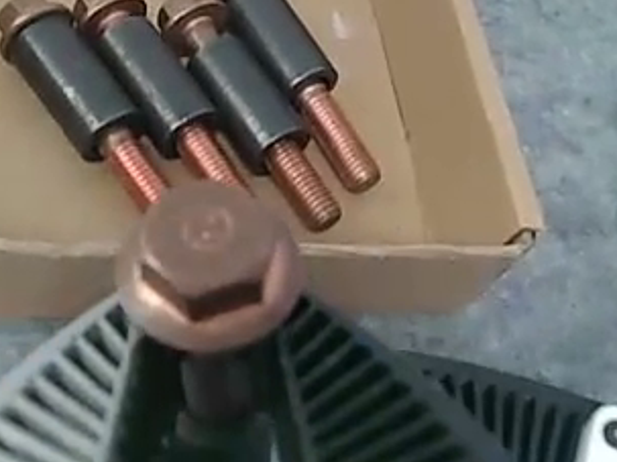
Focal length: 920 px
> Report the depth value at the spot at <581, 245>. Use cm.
about 25.6 cm
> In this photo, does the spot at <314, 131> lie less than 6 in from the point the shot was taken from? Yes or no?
no
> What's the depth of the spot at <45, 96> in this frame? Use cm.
about 22.4 cm
